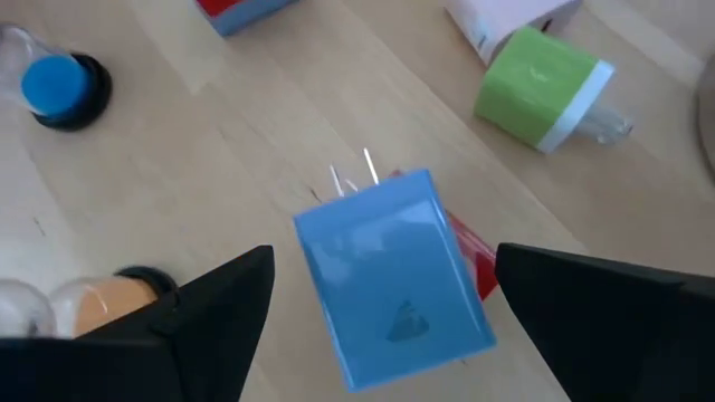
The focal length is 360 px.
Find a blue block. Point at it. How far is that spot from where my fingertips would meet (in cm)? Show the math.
Where the fingertips would meet: pixel (391, 262), depth ≈ 10.9 cm
Blue block: pixel (406, 322), depth ≈ 10.1 cm
Ahead = object depth − fingertip depth = 10.1 − 10.9 = -0.8 cm
Right of the fingertips ≈ 0.3 cm
Down from the fingertips ≈ 1.5 cm
Total distance = √(ahead² + right² + down²) = √((-0.8)² + 0.3² + 1.5²) = 1.7 cm
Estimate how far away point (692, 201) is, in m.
0.145
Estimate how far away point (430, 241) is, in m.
0.103
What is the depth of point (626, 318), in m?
0.064
